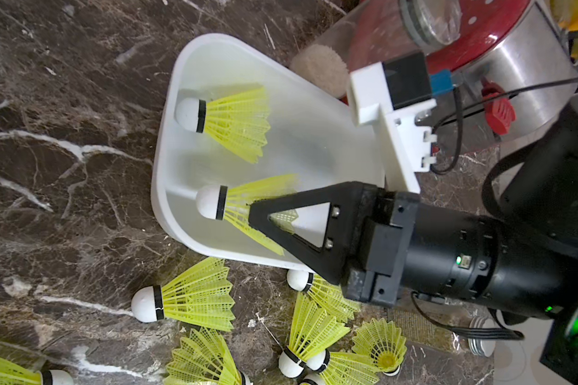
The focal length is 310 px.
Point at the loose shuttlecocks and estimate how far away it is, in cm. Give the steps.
Pixel: (191, 298)
Edge pixels: (147, 286), (229, 295)
Apparent size = sqrt((229 - 147)^2 + (295 - 286)^2) = 82 px
True size ≈ 6.7 cm
Distance from the camera = focal length * true size / apparent size = 310 * 6.7 / 82 = 25.3 cm
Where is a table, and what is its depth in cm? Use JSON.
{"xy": [4, 195], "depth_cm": 21.4}
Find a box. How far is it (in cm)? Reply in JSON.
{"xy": [310, 147], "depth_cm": 36.9}
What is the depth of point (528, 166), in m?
0.165
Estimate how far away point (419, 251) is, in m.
0.190
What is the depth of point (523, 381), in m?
0.637
